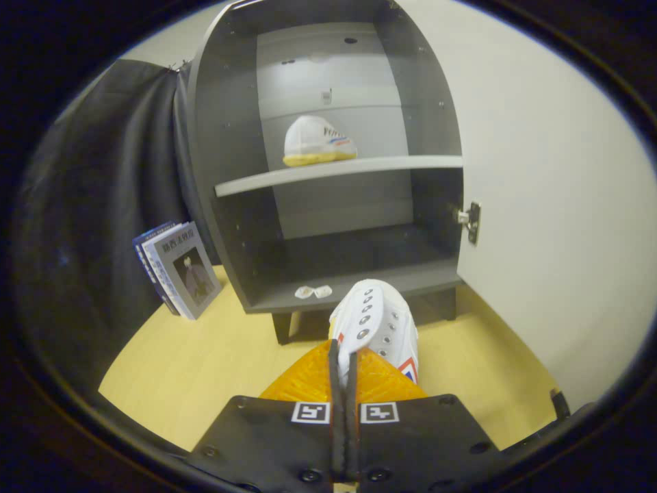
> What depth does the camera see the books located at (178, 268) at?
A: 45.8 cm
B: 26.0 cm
A
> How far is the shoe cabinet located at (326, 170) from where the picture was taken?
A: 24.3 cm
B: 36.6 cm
A
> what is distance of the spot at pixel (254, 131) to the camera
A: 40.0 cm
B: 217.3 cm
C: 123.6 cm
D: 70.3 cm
A
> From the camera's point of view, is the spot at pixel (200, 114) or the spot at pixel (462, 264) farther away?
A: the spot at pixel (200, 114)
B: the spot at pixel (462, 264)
B
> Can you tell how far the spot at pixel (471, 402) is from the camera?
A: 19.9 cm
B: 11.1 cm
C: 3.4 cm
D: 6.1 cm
A
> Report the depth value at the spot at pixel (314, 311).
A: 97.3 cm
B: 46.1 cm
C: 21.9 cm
B
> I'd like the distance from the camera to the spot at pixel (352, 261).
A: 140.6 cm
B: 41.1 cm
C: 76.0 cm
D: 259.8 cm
B
